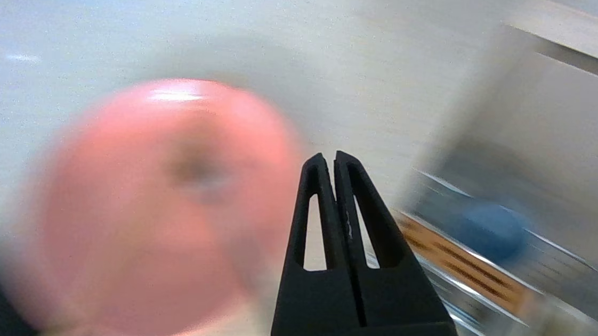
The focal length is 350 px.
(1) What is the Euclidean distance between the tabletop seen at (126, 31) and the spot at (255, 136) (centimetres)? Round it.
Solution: approx. 21cm
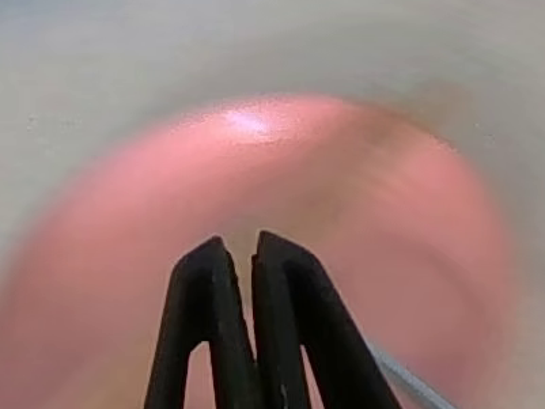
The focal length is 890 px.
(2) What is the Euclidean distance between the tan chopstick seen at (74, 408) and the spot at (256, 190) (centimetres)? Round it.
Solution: approx. 12cm
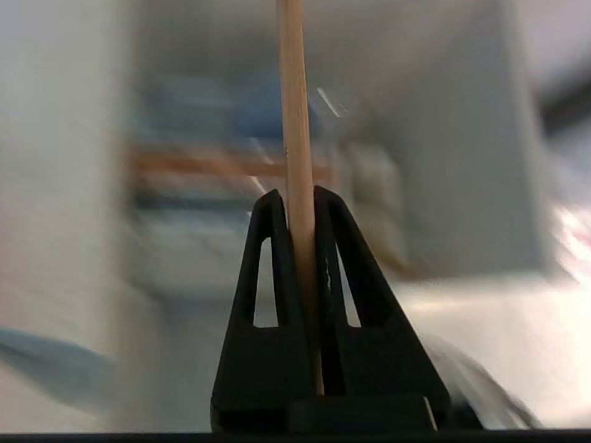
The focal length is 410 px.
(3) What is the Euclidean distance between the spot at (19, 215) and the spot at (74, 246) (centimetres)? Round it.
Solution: approx. 3cm
